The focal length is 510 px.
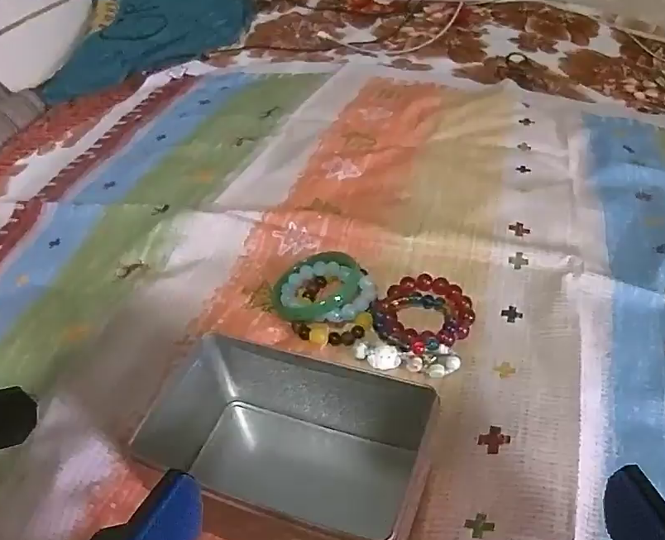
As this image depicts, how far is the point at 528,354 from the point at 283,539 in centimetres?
21.3

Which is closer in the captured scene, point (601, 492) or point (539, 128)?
point (601, 492)

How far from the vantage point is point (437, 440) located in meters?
0.295

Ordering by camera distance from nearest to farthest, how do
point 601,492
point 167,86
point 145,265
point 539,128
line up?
1. point 601,492
2. point 145,265
3. point 539,128
4. point 167,86

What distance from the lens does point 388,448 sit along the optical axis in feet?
0.948

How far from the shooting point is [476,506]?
251 mm

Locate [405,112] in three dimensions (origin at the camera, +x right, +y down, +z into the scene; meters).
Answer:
(0.089, -0.207, 0.637)

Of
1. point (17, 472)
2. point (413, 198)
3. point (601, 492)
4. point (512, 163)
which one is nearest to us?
point (601, 492)

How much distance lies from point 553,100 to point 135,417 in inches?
26.45

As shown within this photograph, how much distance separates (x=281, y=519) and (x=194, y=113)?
24.60 inches

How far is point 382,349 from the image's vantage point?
346 millimetres

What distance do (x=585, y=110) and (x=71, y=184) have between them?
708 mm

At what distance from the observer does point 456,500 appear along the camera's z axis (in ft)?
0.843

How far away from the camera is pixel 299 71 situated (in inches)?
30.78

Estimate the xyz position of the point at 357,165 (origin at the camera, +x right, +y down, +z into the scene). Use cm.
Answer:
(2.5, -11.4, 54.8)

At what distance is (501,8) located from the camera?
894 millimetres

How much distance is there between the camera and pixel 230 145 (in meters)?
0.607

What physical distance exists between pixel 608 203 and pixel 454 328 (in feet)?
0.825

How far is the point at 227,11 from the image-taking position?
3.128ft

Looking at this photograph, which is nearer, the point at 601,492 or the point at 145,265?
the point at 601,492

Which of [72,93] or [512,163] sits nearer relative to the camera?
[512,163]

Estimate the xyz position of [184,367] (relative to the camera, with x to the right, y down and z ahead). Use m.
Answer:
(-0.086, 0.053, 0.280)

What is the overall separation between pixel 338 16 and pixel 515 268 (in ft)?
2.519
